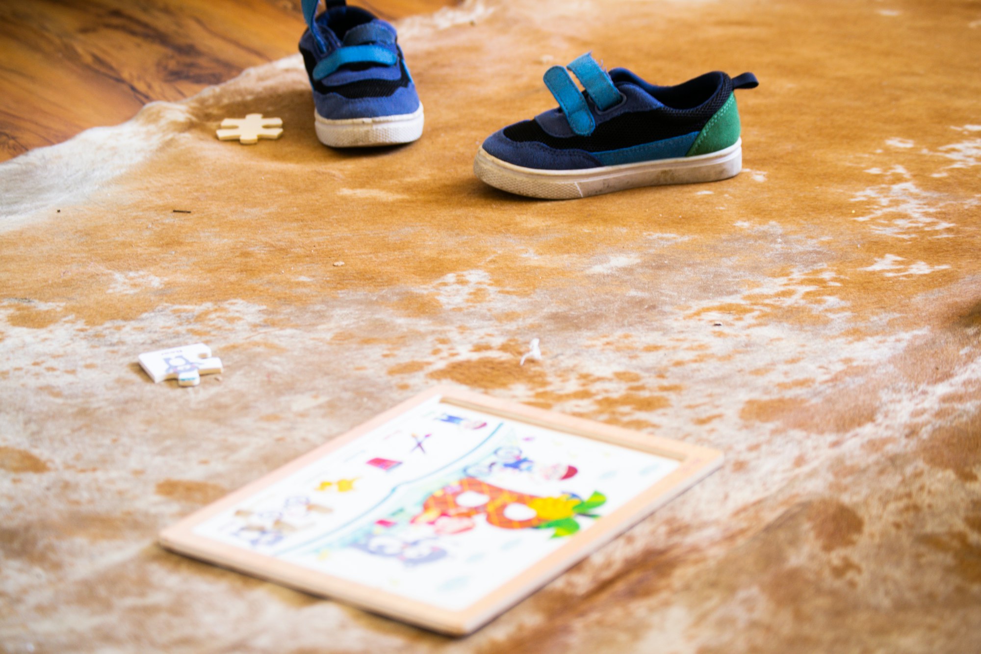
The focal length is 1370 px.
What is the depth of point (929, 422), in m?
0.626
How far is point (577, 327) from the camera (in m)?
0.720
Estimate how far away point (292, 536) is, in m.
0.578
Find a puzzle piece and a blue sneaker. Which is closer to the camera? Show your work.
Puzzle piece: pixel (180, 364), depth ≈ 68.3 cm
Blue sneaker: pixel (617, 135), depth ≈ 89.9 cm
Comparison: 68.3 < 89.9
Closer: puzzle piece
